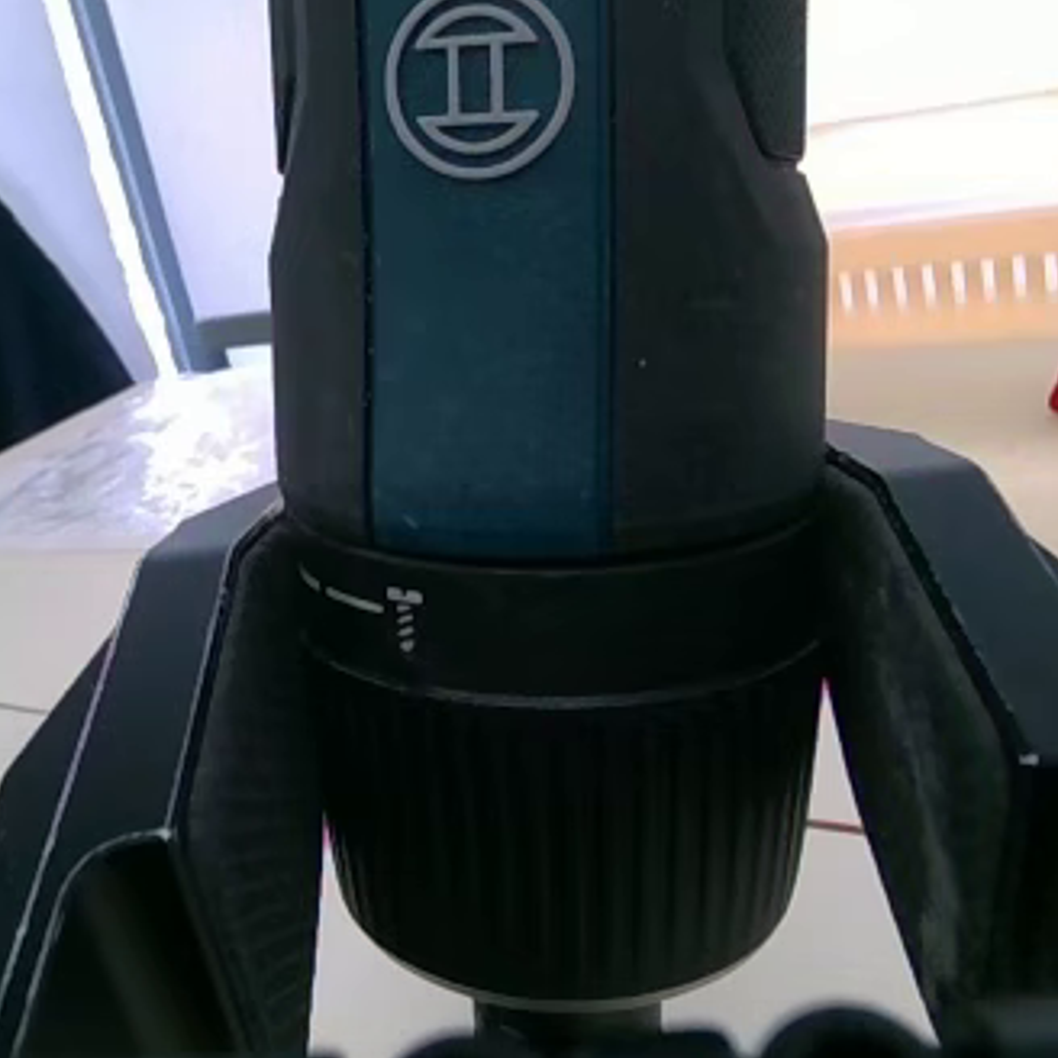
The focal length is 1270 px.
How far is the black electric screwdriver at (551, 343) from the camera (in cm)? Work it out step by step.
Actual size ≈ 3.5 cm
Endpoints: (276, 349), (825, 338)
Apparent size = √((825 - 276)² + (349 - 338)²) = 549 px
Depth = focal length · actual size / apparent size = 1270 · 3.5 / 549 = 8.1 cm
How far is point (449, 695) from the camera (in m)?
0.08
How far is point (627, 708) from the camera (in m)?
0.08
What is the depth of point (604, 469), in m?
0.08
